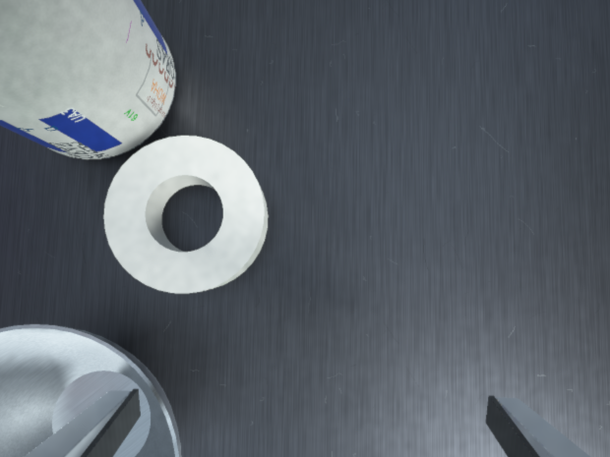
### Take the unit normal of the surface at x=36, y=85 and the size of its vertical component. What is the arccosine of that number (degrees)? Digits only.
90

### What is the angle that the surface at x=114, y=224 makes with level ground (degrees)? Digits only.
0

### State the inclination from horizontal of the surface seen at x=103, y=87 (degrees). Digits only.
90

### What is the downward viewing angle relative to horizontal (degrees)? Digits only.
84

